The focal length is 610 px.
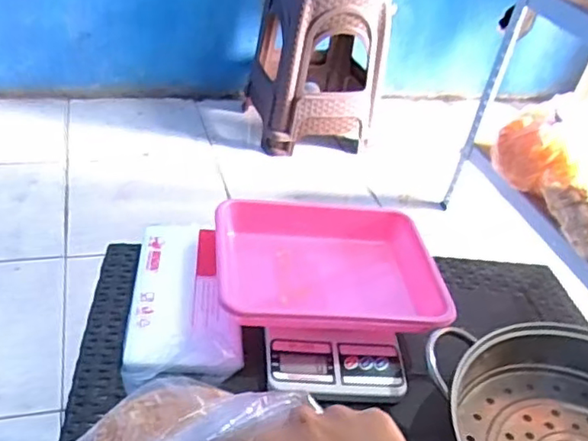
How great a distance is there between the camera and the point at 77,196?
1508 mm

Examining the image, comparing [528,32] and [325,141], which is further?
[528,32]

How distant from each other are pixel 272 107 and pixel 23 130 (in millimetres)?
724

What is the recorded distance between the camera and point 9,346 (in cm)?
108.5

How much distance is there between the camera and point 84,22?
182.3cm

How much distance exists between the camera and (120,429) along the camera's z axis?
1.360 ft

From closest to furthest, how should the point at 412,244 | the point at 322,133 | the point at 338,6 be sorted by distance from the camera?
the point at 412,244 → the point at 338,6 → the point at 322,133

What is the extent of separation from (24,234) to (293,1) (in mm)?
900

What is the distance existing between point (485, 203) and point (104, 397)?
123.7 centimetres

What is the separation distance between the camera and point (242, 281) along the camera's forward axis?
60.4 cm

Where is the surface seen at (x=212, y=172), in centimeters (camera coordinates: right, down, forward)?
(-22.5, -13.3, 168.2)

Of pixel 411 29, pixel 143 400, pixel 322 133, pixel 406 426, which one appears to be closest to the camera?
pixel 143 400

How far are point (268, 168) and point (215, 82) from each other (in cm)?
50.1

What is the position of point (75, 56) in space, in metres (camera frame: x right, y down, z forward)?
(-0.664, -0.498, 1.848)

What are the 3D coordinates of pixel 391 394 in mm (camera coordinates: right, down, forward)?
(87, 156, 555)

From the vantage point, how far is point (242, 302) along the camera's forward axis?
56.5 cm

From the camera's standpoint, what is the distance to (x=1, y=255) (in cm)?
129.8

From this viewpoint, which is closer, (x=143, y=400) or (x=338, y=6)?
(x=143, y=400)

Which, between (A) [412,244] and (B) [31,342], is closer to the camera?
(A) [412,244]

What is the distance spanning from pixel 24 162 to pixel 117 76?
0.496m

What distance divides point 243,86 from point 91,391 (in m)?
1.655

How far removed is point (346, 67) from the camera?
204.3 cm

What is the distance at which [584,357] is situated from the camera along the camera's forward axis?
609mm
